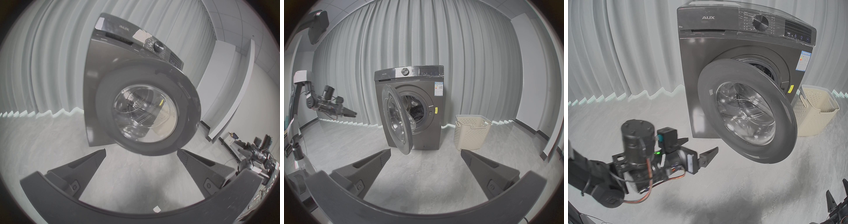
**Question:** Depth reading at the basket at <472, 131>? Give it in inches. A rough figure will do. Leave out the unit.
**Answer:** 26

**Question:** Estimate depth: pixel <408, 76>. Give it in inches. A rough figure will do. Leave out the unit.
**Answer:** 21

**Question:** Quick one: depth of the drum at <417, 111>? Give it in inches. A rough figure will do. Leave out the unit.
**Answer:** 38

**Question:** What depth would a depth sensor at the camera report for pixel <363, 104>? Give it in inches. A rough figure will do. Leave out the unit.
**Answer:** 44

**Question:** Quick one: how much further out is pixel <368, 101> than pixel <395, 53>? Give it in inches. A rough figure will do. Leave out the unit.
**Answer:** 10

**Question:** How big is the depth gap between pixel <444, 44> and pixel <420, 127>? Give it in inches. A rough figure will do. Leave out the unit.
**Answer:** 6

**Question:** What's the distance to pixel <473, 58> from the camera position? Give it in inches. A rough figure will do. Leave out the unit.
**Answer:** 35

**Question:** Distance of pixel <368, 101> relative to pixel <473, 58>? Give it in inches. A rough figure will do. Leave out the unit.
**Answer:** 74

